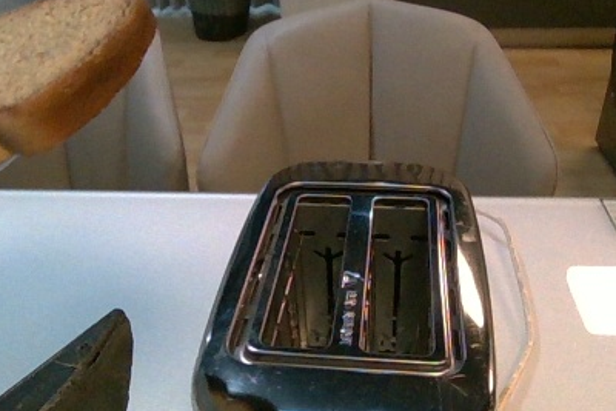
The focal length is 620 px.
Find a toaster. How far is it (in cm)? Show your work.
Pixel: (344, 376)
Endpoints: (197, 361), (493, 361)
Apparent size = 493 − 197 = 296 px
Actual size ≈ 14.7 cm
Distance from the camera = focal length × actual size / apparent size = 620 × 14.7 / 296 = 30.8 cm
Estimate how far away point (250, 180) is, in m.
0.856
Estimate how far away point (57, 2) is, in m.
0.288
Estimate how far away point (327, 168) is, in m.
0.459
